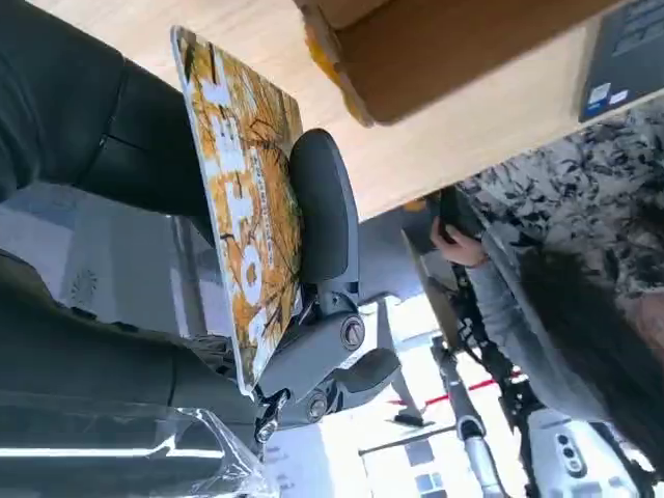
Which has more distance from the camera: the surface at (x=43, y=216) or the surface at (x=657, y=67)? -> The surface at (x=43, y=216).
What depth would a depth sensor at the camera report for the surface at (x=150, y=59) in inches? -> 11 inches.
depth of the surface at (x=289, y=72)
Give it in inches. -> 13 inches.
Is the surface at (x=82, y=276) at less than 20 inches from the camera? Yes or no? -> No.
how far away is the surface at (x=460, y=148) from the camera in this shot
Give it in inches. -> 20 inches.
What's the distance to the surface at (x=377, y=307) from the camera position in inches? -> 149 inches.
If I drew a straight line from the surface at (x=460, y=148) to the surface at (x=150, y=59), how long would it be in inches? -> 13 inches.
